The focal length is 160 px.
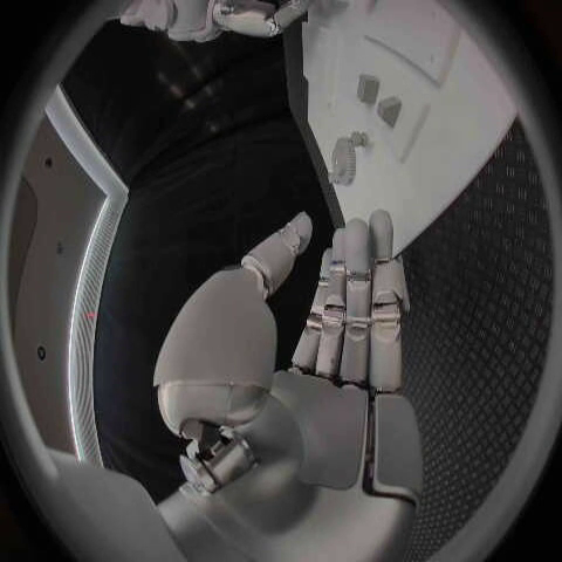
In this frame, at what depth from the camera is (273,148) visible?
3.624ft

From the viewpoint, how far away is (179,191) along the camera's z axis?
45.31 inches

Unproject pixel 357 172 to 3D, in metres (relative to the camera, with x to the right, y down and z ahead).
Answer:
(0.102, -0.120, 0.186)

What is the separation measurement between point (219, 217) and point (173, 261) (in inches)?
15.92

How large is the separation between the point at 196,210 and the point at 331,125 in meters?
1.129

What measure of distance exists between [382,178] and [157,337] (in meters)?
1.152

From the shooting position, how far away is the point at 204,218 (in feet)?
3.308

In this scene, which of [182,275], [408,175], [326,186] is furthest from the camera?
[182,275]

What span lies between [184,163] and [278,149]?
3.217ft

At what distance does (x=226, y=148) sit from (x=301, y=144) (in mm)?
674

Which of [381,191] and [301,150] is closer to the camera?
[381,191]

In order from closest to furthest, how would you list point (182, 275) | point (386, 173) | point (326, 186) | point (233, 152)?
point (386, 173) → point (326, 186) → point (182, 275) → point (233, 152)

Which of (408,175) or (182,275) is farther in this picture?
(182,275)

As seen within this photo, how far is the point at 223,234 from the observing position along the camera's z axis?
942mm

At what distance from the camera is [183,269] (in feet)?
2.992

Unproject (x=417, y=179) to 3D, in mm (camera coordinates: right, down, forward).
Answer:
(107, -66, 91)

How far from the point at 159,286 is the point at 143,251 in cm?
42.7

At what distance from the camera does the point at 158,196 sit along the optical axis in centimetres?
120.2

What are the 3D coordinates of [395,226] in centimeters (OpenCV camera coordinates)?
(11.5, -4.6, 13.7)

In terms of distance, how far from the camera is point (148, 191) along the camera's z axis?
4.136ft

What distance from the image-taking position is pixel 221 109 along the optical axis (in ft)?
3.126

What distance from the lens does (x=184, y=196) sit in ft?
3.676

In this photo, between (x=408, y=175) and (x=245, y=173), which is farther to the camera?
(x=245, y=173)
